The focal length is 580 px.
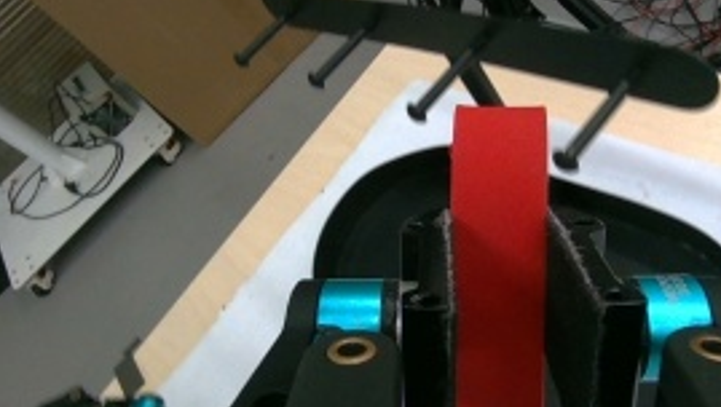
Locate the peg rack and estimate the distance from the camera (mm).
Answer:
(499, 41), 216 mm

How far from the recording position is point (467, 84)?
27.7 centimetres

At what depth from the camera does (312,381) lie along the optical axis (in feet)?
0.208

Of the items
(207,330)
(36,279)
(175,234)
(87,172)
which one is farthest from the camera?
(87,172)

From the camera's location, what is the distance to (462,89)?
0.496 metres

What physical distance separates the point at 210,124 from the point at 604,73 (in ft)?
5.777

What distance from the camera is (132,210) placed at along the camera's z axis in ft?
6.223

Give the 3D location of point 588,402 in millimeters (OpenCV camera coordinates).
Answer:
(31, 27, 74)

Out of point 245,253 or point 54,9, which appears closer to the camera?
point 245,253

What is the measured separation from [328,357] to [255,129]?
1.772 metres

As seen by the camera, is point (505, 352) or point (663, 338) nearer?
point (663, 338)

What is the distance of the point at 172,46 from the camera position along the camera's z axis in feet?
5.583

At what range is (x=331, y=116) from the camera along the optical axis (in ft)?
1.950

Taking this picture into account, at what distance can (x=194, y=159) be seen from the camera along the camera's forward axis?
188.4 cm

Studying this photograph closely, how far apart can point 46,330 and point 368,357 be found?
194.9cm

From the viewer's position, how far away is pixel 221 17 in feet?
5.685

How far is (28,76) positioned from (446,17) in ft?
7.214

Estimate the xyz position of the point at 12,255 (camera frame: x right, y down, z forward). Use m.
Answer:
(-1.063, 0.165, 1.937)
